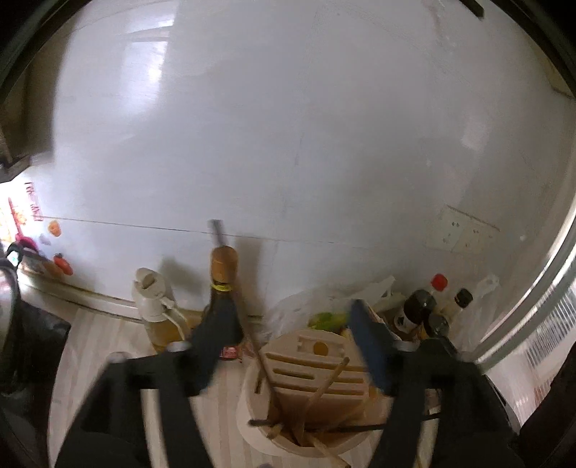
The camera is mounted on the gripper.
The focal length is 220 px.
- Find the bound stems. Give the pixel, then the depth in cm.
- Not visible
